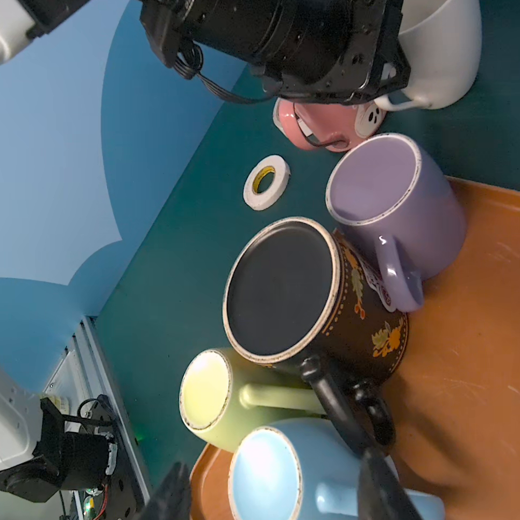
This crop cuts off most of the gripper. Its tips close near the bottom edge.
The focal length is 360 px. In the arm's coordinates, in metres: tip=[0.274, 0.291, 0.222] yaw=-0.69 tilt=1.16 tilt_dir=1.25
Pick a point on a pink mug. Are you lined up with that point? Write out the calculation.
Pink mug: pixel (333, 127)
Spot straight below the gripper: (462, 509)
Offset right in the picture ≈ -0.023 m
Offset up in the picture ≈ 0.312 m
Picture right, in the arm's axes = (cos(yaw), sin(yaw)) = (cos(-0.69), sin(-0.69)) = (0.771, -0.637)
Picture up, in the arm's axes = (-sin(yaw), cos(yaw)) = (0.637, 0.771)
Move = offset right × picture right + offset up × picture up = -0.023 × (0.771, -0.637) + 0.312 × (0.637, 0.771) = (0.181, 0.255) m
Target = tip + move = (0.274, 0.291) + (0.181, 0.255) = (0.455, 0.546) m
Length of the move = √(0.181² + 0.255²) = 0.313 m
Lined up (within 0.02 m)? 0.313 ≥ 0.02, so no
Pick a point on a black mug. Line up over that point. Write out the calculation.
Black mug: pixel (315, 321)
Spot straight below the gripper: (462, 509)
Offset right in the picture ≈ -0.032 m
Offset up in the picture ≈ 0.090 m
Picture right, in the arm's axes = (cos(yaw), sin(yaw)) = (cos(-0.69), sin(-0.69)) = (0.771, -0.637)
Picture up, in the arm's axes = (-sin(yaw), cos(yaw)) = (0.637, 0.771)
Move = offset right × picture right + offset up × picture up = -0.032 × (0.771, -0.637) + 0.090 × (0.637, 0.771) = (0.033, 0.090) m
Target = tip + move = (0.274, 0.291) + (0.033, 0.090) = (0.307, 0.381) m
Length of the move = √(0.033² + 0.090²) = 0.096 m
Already lined up (within 0.02 m)? 0.096 ≥ 0.02, so no
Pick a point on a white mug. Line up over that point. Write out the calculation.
White mug: pixel (441, 28)
Spot straight below the gripper: (462, 509)
Offset right in the picture ≈ 0.088 m, ignoring height (the point only appears left of the landing spot because of the viewpoint)
Offset up in the picture ≈ 0.294 m
Picture right, in the arm's axes = (cos(yaw), sin(yaw)) = (cos(-0.69), sin(-0.69)) = (0.771, -0.637)
Picture up, in the arm's axes = (-sin(yaw), cos(yaw)) = (0.637, 0.771)
Move = offset right × picture right + offset up × picture up = 0.088 × (0.771, -0.637) + 0.294 × (0.637, 0.771) = (0.255, 0.171) m
Target = tip + move = (0.274, 0.291) + (0.255, 0.171) = (0.529, 0.462) m
Length of the move = √(0.255² + 0.171²) = 0.307 m
Already lined up (within 0.02 m)? 0.307 ≥ 0.02, so no
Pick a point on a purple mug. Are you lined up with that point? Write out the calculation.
Purple mug: pixel (390, 200)
Spot straight below the gripper: (462, 509)
Offset right in the picture ≈ 0.021 m, ignoring height (the point only appears left of the landing spot because of the viewpoint)
Offset up in the picture ≈ 0.169 m
Picture right, in the arm's axes = (cos(yaw), sin(yaw)) = (cos(-0.69), sin(-0.69)) = (0.771, -0.637)
Picture up, in the arm's axes = (-sin(yaw), cos(yaw)) = (0.637, 0.771)
Move = offset right × picture right + offset up × picture up = 0.021 × (0.771, -0.637) + 0.169 × (0.637, 0.771) = (0.124, 0.117) m
Target = tip + move = (0.274, 0.291) + (0.124, 0.117) = (0.398, 0.408) m
Length of the move = √(0.124² + 0.117²) = 0.170 m
Lined up (within 0.02 m)? 0.170 ≥ 0.02, so no
